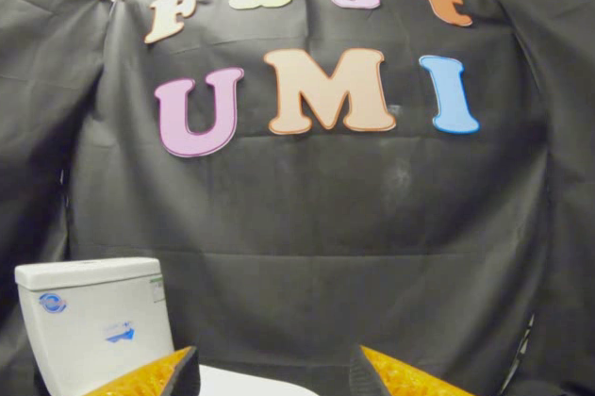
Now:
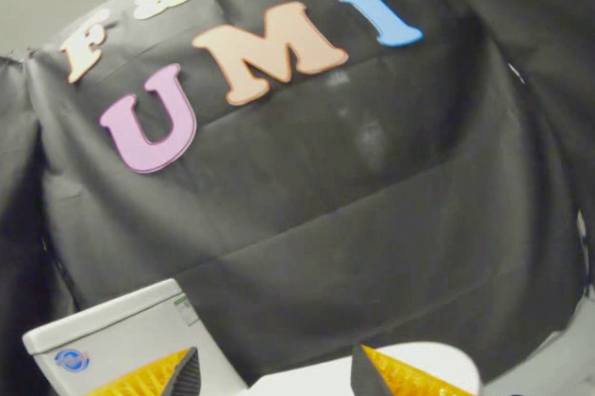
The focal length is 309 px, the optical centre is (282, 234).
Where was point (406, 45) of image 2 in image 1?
[456, 134]
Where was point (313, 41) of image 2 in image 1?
[372, 98]
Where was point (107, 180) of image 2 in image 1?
[139, 146]
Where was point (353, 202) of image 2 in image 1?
[330, 252]
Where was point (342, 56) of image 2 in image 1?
[390, 123]
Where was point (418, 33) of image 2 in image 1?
[474, 125]
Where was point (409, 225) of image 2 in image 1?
[366, 289]
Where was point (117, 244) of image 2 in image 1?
[124, 207]
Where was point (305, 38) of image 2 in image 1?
[367, 92]
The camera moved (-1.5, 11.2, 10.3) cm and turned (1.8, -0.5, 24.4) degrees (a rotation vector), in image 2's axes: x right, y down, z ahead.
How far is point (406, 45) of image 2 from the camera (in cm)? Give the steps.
Match in image 1: (456, 134)
Lens distortion: too large to triangulate
Depth by eye ≈ 66.9 cm
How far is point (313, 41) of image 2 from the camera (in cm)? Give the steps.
Match in image 1: (372, 98)
Lens distortion: too large to triangulate
Depth by eye ≈ 67.3 cm
